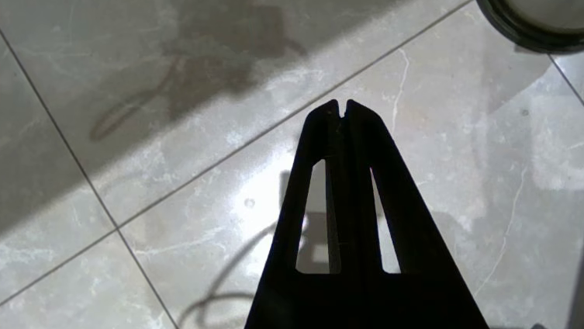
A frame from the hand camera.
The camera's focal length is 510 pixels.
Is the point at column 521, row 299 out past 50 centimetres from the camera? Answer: Yes
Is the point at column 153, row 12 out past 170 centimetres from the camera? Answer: No
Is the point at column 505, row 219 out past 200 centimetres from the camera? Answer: No
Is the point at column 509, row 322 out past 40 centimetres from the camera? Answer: Yes
